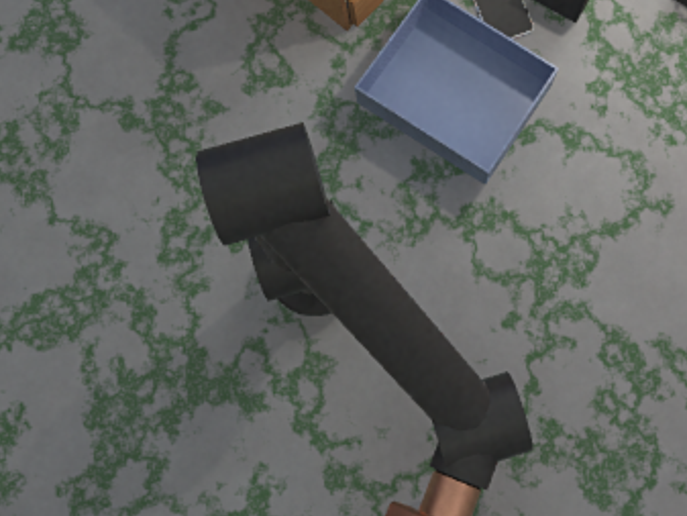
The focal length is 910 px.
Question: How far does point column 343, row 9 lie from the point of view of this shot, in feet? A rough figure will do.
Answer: 4 feet

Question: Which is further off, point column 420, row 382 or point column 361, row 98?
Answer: point column 361, row 98

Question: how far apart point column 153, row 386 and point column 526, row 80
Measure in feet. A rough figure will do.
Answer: 2 feet

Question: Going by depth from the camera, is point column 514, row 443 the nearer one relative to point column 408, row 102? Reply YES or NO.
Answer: YES

